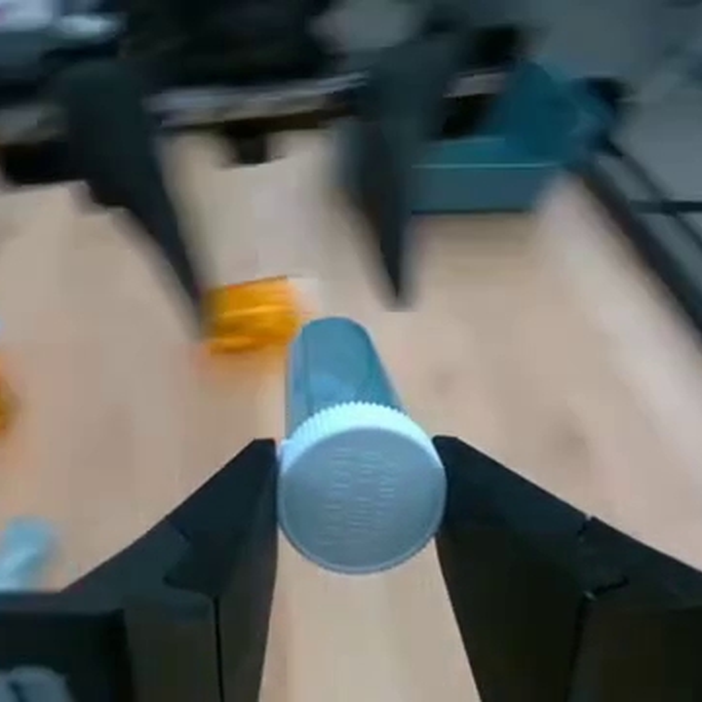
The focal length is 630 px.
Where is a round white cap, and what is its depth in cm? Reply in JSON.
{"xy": [361, 478], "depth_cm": 9.1}
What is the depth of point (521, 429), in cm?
36.8
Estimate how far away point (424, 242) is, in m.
0.486
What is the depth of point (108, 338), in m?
0.403
